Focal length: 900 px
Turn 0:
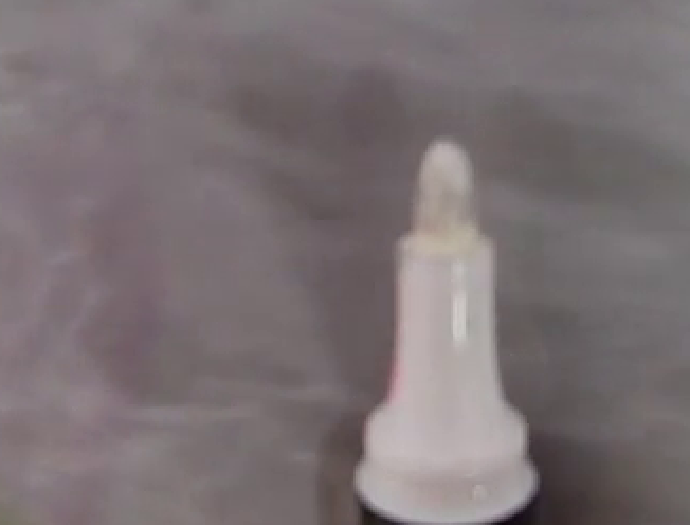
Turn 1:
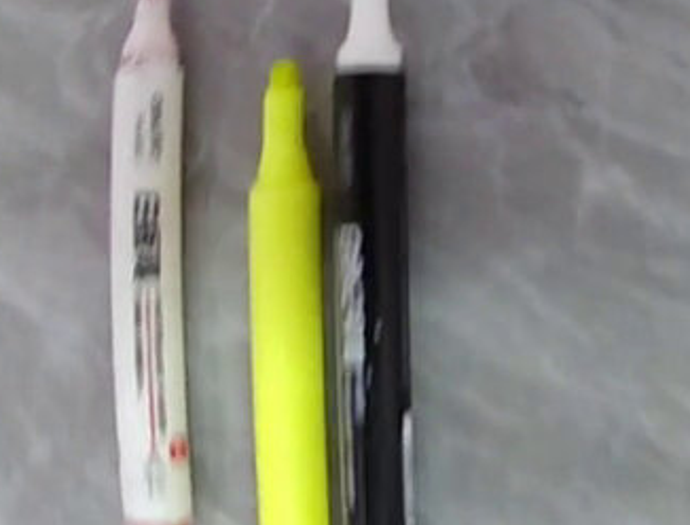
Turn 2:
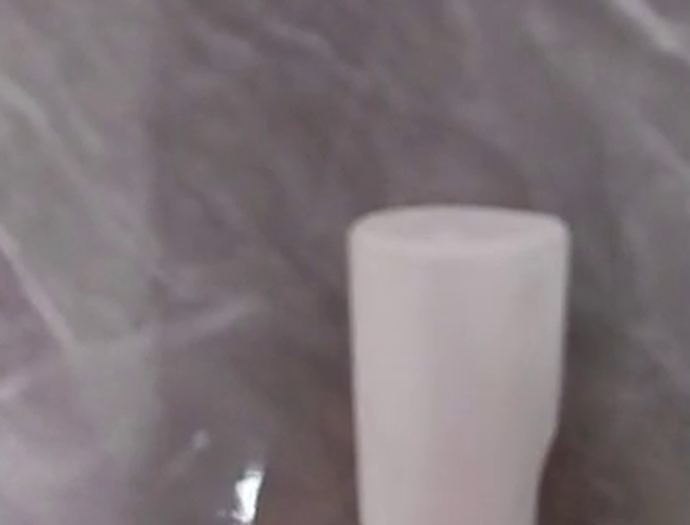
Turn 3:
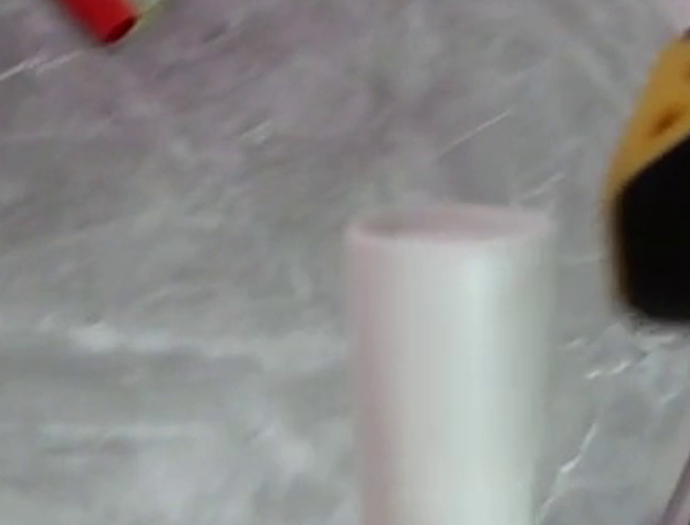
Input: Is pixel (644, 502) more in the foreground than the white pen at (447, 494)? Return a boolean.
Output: False
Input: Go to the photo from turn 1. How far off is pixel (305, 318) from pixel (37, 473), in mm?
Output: 95mm.
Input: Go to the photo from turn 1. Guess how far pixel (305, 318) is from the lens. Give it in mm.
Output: 176mm.
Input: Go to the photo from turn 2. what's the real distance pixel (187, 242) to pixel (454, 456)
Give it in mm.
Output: 32mm.
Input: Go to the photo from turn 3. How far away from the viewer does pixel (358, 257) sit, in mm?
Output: 64mm.
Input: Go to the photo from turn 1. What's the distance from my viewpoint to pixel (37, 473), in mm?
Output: 218mm.
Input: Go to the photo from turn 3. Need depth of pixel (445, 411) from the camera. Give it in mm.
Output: 62mm.
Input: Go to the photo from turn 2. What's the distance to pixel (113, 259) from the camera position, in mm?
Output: 82mm.
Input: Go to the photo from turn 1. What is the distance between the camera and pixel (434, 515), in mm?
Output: 183mm.
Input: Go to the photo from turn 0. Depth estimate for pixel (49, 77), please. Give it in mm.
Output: 81mm.
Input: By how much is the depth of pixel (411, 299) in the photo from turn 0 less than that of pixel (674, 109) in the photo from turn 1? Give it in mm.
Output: 99mm.
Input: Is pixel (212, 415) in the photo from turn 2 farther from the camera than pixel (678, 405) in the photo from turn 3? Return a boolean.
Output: False
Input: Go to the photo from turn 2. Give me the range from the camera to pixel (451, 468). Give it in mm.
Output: 64mm.
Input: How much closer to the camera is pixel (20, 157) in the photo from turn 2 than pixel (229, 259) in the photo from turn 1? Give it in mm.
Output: 114mm.
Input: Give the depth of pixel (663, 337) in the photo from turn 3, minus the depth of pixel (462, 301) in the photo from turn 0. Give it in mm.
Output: 346mm.
